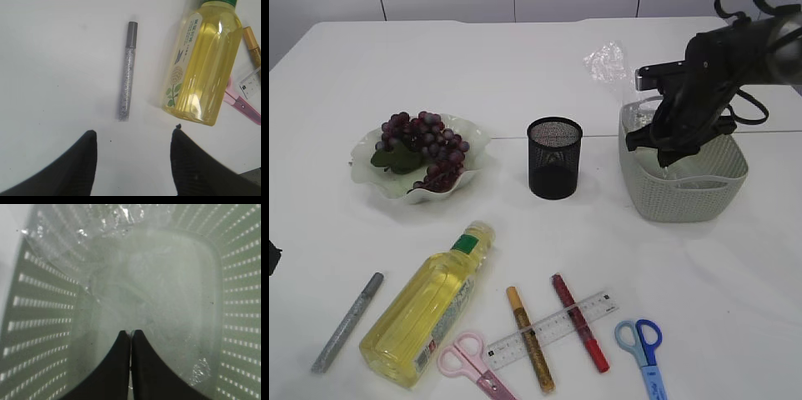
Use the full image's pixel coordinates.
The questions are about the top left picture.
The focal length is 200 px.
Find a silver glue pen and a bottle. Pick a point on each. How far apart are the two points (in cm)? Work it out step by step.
Silver glue pen: at (126, 74), depth: about 25.6 cm
Bottle: at (199, 69), depth: about 23.1 cm
Offset in the image plane: about 8.4 cm
Depth offset = 25.6 - 23.1 = 2.5 cm
Straight-line distance = sqrt(offset in the image plane^2 + depth offset^2) = sqrt(8.4^2 + 2.5^2) = 8.8 cm
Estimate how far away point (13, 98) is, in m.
0.241
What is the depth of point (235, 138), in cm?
31.5
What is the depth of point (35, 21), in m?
0.237
